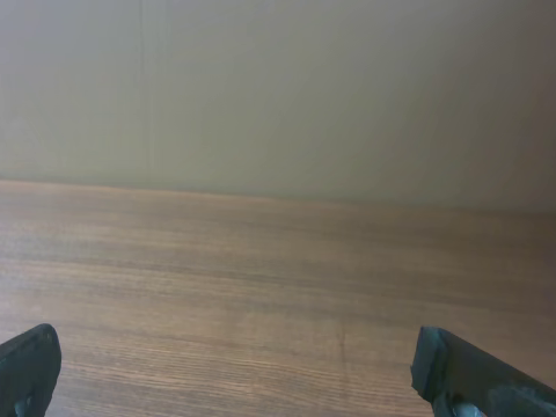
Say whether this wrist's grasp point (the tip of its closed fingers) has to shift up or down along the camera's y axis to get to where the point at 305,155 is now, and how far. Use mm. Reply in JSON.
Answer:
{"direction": "up", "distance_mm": 120}

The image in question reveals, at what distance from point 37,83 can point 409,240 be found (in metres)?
0.615

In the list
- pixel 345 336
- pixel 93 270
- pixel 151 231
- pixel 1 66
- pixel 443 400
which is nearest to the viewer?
pixel 443 400

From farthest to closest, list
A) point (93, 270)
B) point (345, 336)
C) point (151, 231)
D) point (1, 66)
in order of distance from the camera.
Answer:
point (1, 66)
point (151, 231)
point (93, 270)
point (345, 336)

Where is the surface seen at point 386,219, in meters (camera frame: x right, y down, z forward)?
(0.161, 0.017, 0.583)

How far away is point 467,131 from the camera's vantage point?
592mm

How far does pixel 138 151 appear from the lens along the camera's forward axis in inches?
24.06

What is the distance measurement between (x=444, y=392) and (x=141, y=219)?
1.638 feet

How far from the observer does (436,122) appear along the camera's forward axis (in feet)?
1.931

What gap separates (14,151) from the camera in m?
0.612

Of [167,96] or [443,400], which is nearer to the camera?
[443,400]

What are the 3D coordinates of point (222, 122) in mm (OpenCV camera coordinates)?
(-88, -137, 591)

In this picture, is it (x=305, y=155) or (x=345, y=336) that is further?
(x=305, y=155)

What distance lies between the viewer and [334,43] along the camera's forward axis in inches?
21.38

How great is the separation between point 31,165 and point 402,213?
2.078ft

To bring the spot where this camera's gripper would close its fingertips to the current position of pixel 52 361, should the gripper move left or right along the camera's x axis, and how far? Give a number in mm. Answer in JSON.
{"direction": "left", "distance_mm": 46}

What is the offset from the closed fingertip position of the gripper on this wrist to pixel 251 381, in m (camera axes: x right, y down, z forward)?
(-0.012, 0.105, 0.207)

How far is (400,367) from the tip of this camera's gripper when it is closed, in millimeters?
279

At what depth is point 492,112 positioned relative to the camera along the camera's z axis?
1.904ft

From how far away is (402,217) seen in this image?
1.940ft

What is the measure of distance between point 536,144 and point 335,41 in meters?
0.342

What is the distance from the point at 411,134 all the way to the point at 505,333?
0.318 metres

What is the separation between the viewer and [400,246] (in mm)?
515

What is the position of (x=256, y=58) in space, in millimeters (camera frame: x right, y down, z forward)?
(-32, -221, 551)

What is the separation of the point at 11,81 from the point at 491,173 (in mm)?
781

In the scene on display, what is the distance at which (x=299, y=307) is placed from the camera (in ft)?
1.271

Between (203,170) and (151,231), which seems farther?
(203,170)
